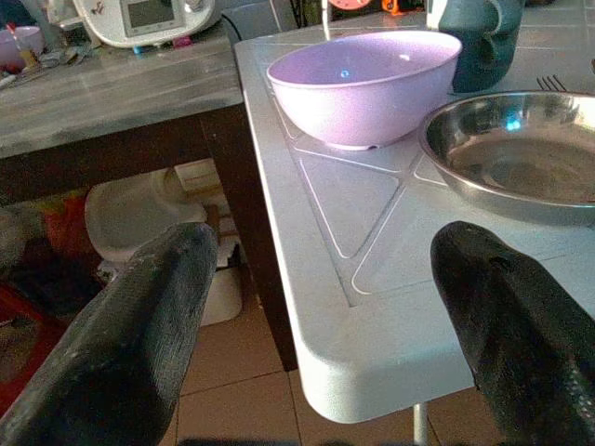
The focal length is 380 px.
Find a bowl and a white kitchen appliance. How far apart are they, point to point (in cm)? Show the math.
Bowl: at (356, 92), depth ≈ 23.2 cm
White kitchen appliance: at (126, 23), depth ≈ 73.8 cm
Difference across the image ≈ 48.9 cm
Depth difference = 73.8 − 23.2 = 50.6 cm
Distance = √(difference across the image² + depth difference²) = √(48.9² + 50.6²) = 70.4 cm
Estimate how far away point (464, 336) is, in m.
0.084
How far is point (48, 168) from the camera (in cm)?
48.7
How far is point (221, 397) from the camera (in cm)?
88.4
